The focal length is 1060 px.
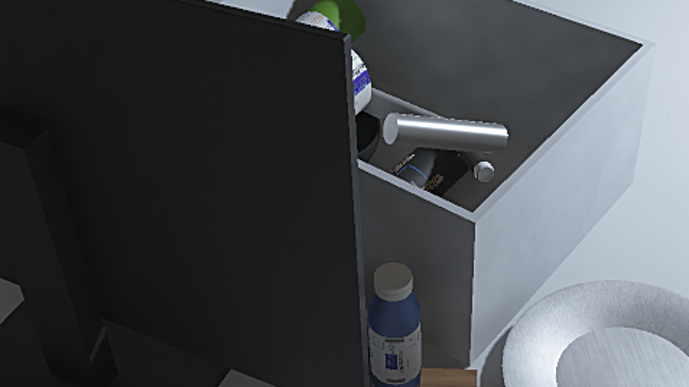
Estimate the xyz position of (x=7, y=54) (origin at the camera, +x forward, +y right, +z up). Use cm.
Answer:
(71.2, -22.8, 9.5)

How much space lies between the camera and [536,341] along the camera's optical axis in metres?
0.923

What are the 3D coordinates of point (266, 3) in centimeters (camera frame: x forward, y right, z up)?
(113.3, -8.4, 20.5)

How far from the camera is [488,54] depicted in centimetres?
110.8

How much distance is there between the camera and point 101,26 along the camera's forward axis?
64.9 centimetres

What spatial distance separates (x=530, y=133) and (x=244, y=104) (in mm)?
563

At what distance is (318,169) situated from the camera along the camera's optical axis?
2.092 feet

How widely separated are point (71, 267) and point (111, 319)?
0.075m

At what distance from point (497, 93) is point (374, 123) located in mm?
137

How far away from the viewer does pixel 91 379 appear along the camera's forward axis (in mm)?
893

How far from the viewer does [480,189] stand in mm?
1089

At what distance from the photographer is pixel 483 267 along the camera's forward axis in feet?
2.808

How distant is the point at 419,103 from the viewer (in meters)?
1.206

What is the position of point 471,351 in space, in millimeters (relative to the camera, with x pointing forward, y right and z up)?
(909, 109, -135)

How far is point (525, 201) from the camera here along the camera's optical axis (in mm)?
872
